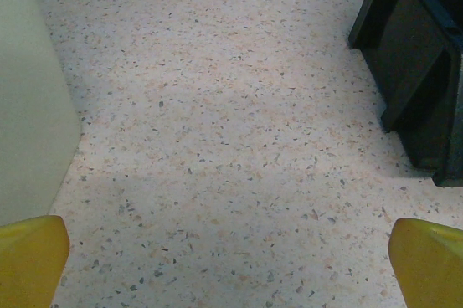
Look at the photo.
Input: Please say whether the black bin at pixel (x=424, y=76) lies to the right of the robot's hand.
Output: yes
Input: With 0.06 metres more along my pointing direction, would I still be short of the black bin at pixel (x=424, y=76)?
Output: yes
